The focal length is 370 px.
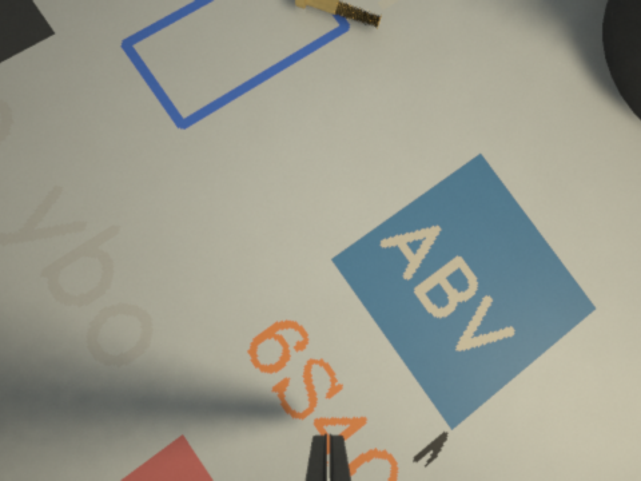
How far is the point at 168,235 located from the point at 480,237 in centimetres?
10.6

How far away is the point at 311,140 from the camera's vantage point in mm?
128

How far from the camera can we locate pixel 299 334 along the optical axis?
0.392ft

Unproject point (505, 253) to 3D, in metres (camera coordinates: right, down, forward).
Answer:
(0.065, 0.004, 0.127)

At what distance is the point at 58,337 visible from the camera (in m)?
0.114

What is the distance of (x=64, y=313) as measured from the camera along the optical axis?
0.379 ft

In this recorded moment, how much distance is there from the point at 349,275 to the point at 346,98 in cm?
6.3

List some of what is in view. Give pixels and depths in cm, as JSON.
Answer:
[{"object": "bolt", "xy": [342, 11], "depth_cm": 12.9}]

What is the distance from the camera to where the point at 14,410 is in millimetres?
111

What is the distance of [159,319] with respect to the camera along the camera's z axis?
117mm

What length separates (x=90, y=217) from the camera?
120 millimetres

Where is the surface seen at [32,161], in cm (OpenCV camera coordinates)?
(-9.3, -2.6, 12.1)

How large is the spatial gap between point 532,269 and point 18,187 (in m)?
0.173

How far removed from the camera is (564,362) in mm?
124

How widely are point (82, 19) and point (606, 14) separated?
0.194 meters
